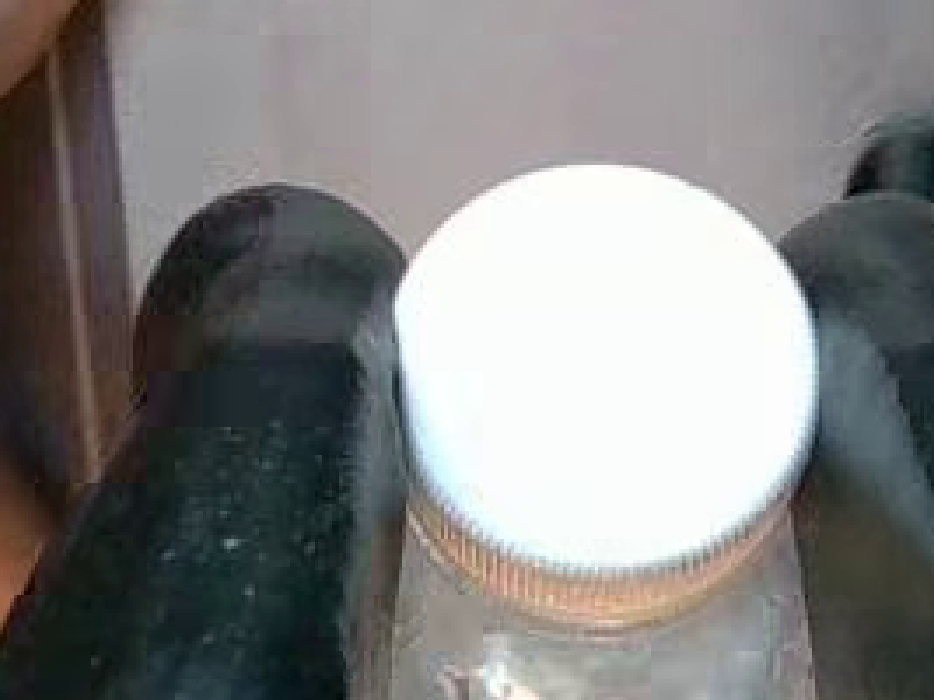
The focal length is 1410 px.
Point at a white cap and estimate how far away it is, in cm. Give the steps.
Pixel: (603, 334)
Endpoints: (587, 165), (632, 614)
Size in the image = sqrt((632 - 587)^2 + (614 - 165)^2) = 451 px
Physical size: about 2.9 cm
Distance = focal length * physical size / size in the image = 1410 * 2.9 / 451 = 9.1 cm
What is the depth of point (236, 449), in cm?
6.6
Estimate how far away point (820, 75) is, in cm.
61.2
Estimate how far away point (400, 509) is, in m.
0.082
